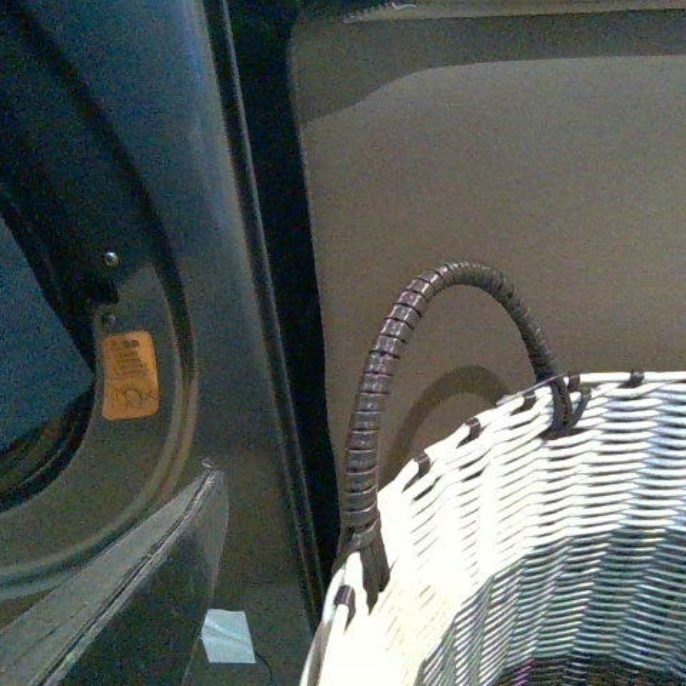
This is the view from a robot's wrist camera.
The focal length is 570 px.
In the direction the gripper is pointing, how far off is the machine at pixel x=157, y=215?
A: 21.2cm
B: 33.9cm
A
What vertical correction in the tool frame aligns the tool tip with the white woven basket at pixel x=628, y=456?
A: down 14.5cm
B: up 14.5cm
A
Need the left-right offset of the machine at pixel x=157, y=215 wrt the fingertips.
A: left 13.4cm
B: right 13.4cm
A
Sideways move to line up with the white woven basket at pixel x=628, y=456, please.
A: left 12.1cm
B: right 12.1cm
B
